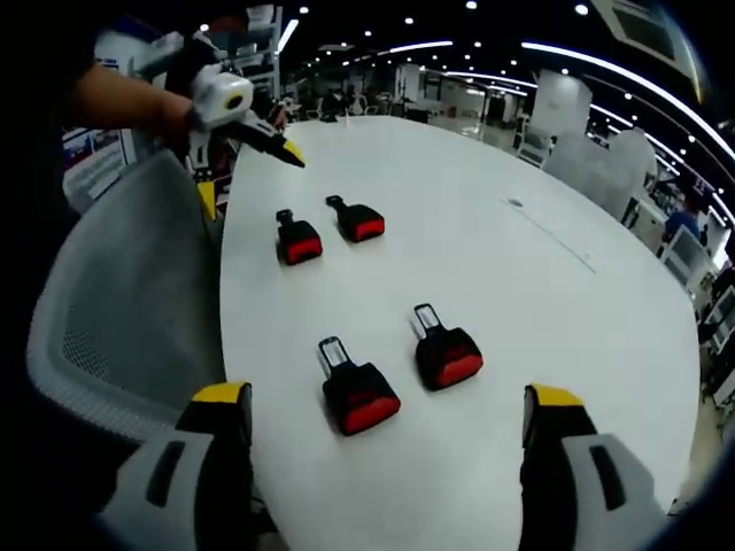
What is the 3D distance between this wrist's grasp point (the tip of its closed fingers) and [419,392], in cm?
8.4

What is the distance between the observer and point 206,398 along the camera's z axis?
0.079 metres

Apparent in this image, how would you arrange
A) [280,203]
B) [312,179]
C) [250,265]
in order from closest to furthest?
[250,265] < [280,203] < [312,179]

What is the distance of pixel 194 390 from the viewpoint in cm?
16.5

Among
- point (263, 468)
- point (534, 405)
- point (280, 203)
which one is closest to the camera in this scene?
point (534, 405)

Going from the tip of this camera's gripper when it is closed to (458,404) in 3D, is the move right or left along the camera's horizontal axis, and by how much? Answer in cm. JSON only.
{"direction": "right", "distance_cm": 6.9}

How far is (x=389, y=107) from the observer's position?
4221mm

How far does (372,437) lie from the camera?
0.164m

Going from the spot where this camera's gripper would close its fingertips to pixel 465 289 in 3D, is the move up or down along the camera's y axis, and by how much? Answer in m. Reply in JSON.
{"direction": "up", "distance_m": 0.052}

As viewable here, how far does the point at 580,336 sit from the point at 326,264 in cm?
35.3

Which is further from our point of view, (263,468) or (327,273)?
(327,273)

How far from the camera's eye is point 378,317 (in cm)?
25.0

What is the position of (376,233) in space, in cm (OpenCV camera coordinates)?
(0.2, -6.9, 34.4)

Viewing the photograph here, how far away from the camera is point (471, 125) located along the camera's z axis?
4127 mm

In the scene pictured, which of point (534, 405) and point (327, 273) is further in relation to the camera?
point (327, 273)

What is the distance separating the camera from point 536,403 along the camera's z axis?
0.080m

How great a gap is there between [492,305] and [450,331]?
0.287 feet

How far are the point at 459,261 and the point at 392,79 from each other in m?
5.729

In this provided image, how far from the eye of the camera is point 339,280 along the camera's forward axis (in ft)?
0.941

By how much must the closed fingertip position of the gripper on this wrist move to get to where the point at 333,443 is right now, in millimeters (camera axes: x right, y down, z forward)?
(-36, 65, 34)

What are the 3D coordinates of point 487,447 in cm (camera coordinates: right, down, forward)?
(9.4, 13.8, 15.3)

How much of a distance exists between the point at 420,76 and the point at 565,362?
19.314 feet

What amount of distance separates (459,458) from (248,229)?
1.400ft

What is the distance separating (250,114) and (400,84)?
5.581m

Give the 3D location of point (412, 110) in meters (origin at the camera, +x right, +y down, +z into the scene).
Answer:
(0.802, -3.602, 4.159)

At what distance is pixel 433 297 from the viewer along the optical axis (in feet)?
0.892

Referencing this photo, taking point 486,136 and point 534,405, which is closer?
point 534,405
